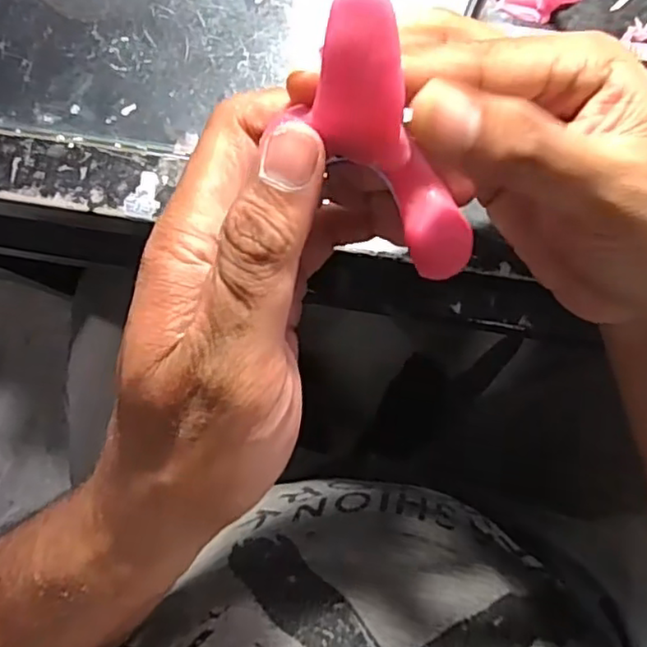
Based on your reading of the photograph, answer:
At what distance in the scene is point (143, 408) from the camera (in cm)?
16.9

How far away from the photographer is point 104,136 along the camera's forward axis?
0.286 metres

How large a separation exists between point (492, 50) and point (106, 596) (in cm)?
19.8

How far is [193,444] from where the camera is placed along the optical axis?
0.553 ft

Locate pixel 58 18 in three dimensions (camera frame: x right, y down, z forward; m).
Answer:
(-0.128, -0.149, 0.291)

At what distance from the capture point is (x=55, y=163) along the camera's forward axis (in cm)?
28.5

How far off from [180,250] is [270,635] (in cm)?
16.2

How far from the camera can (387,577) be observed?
30.1 centimetres

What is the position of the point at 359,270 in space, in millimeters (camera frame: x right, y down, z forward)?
(24, -37, 405)

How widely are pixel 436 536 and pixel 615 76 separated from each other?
0.244m

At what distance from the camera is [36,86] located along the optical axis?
289mm

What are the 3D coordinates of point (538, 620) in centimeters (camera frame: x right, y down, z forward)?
(9.6, 12.7, 30.0)

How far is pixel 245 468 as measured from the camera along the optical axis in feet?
0.564

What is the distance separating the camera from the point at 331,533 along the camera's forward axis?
0.328 metres

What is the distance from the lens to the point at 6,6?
0.965ft
